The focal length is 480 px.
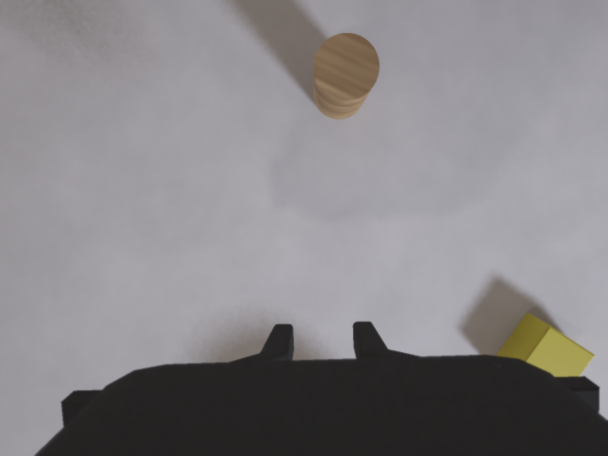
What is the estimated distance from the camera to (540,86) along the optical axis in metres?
0.284

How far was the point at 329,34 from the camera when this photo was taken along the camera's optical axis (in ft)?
0.930

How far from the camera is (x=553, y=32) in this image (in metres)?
0.281

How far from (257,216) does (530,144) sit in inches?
6.73

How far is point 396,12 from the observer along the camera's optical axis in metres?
0.282

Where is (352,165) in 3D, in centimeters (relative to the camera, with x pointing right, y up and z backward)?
(3.0, 3.8, -29.0)

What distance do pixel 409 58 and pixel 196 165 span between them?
144mm

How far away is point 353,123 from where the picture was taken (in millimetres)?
288

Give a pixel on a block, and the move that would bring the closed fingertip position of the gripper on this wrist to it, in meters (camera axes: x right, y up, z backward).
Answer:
(545, 348), offset (0.129, -0.031, -0.109)

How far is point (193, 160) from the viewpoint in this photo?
0.958 ft

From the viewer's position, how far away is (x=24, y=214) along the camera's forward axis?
29.7 cm

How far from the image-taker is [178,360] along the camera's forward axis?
30.3 centimetres

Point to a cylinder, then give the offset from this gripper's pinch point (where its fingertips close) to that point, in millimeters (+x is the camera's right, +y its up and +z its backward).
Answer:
(344,74), offset (12, 108, -64)

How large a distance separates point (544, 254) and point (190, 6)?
10.29 inches

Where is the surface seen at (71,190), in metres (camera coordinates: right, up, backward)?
(-0.144, 0.023, -0.295)

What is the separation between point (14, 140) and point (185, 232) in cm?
11.9

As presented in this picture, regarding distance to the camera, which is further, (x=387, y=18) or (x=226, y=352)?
(x=226, y=352)
